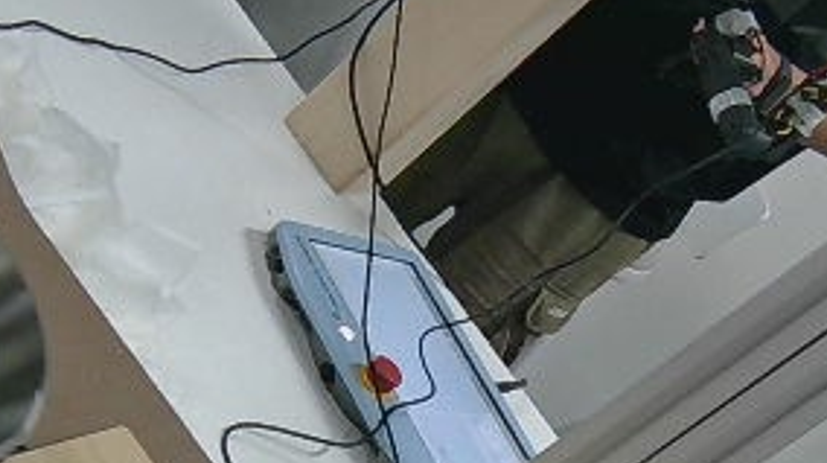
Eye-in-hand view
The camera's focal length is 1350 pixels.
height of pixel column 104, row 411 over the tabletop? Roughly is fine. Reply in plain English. Its height is 0cm.
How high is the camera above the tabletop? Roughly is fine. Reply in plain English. It's 40cm up.
